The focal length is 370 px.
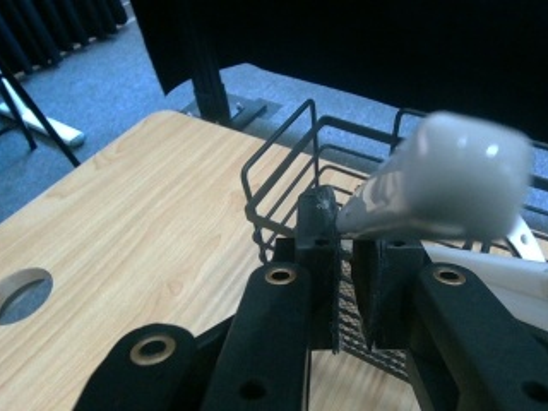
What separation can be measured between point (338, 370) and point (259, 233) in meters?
0.122

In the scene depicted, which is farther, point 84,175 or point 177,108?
point 177,108

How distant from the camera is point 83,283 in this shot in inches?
12.26

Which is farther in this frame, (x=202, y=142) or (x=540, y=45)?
(x=540, y=45)

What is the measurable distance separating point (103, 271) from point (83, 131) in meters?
1.397

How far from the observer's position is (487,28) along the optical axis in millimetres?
874

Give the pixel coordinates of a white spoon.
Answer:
(451, 185)

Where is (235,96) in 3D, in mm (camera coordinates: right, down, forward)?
(-160, -464, 1604)

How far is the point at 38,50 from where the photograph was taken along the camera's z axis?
1835mm

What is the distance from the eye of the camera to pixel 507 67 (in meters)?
0.902

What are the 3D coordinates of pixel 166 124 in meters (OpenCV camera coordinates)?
(-0.124, -0.096, 0.449)

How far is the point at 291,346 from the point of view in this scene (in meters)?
0.056

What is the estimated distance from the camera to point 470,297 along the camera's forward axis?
0.210ft

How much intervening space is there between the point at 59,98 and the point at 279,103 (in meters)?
0.982

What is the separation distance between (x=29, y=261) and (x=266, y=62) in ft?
3.895

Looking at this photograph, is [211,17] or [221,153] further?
[211,17]

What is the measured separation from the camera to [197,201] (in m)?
0.360

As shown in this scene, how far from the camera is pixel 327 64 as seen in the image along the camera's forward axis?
1.214 m
